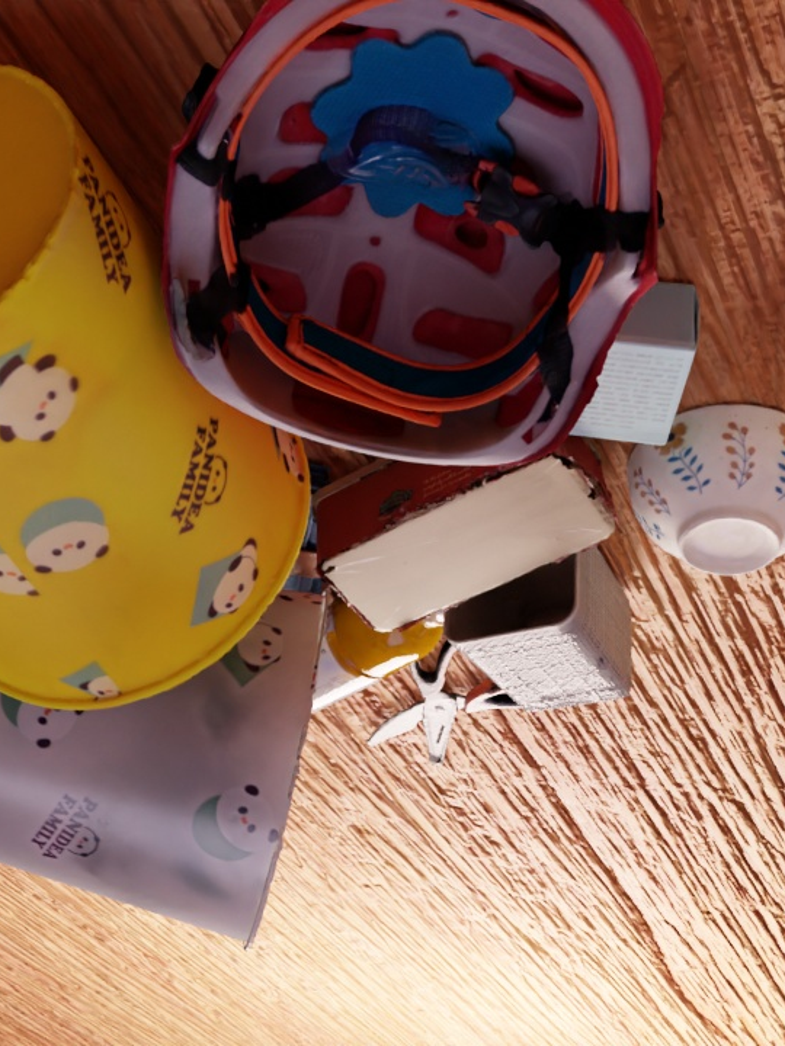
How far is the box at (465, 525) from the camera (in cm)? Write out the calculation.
Opposite edges: (320, 571), (600, 467)
Actual size ≈ 17.7 cm
Size in the image = sqrt((600 - 320)^2 + (571 - 467)^2) = 299 px
Focal length ≈ 1330 px
Distance from the camera = focal length * actual size / size in the image = 1330 * 17.7 / 299 = 78.7 cm
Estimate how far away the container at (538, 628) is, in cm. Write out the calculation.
Opposite edges: (459, 652), (622, 586)
Actual size ≈ 11.5 cm
Size in the image = sqrt((622 - 459)^2 + (652 - 586)^2) = 176 px
Distance from the camera = focal length * actual size / size in the image = 1330 * 11.5 / 176 = 86.9 cm
